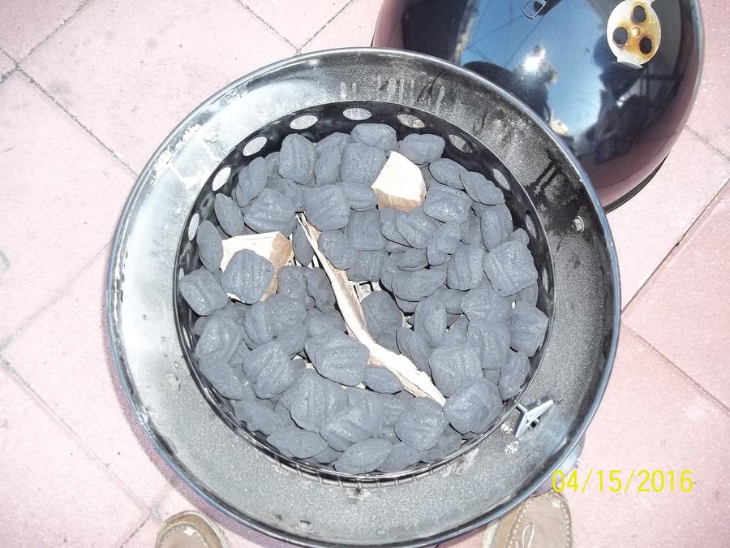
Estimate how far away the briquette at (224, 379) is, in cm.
70.0
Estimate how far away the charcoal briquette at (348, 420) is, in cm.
67.1
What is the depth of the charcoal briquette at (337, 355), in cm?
64.9
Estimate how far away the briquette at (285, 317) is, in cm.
73.0
